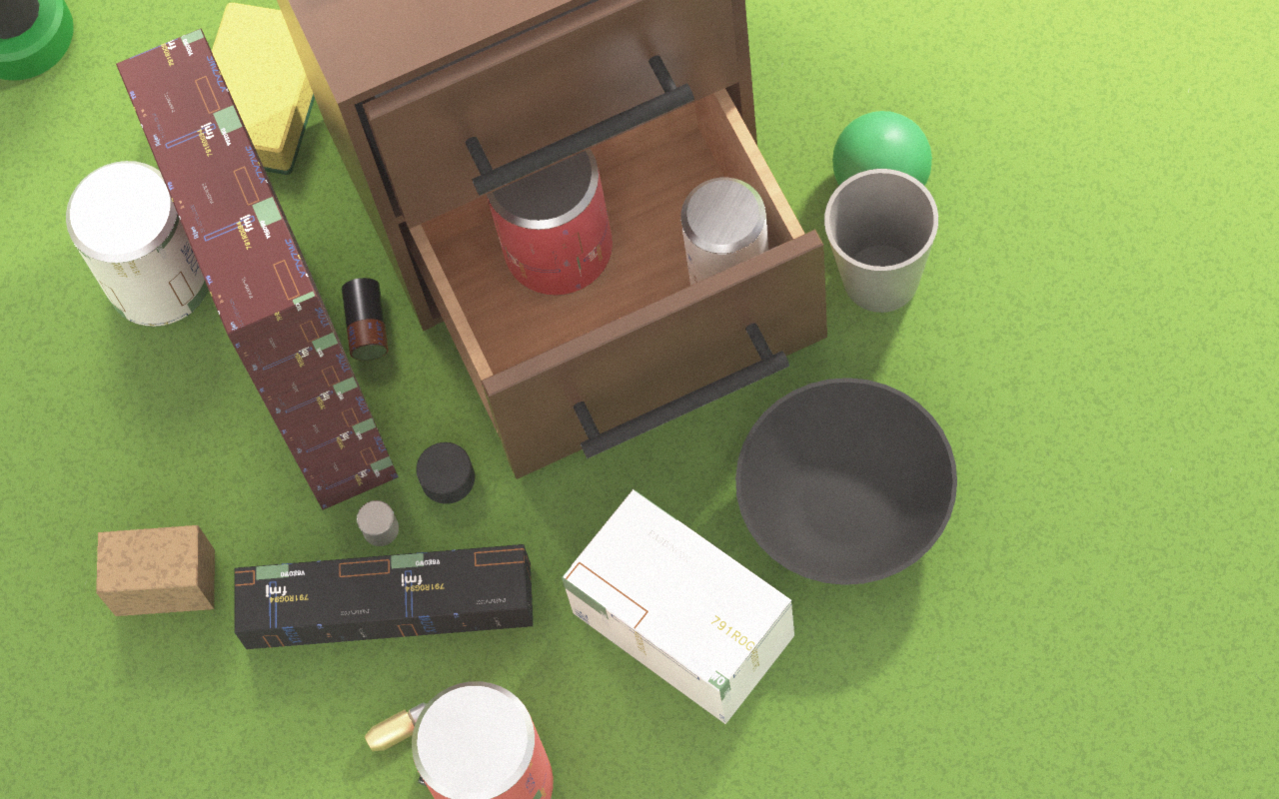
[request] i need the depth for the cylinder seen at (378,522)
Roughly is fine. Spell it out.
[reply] Six feet.
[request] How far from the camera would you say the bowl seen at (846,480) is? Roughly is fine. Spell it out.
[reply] Six feet.
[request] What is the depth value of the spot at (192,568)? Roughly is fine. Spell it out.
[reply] Six feet.
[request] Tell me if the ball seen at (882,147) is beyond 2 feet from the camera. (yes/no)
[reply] Yes.
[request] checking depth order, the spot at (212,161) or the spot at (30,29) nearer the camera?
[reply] The spot at (212,161).
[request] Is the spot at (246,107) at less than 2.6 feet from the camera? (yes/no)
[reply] No.
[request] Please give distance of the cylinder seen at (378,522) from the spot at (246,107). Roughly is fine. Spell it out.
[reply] One foot.
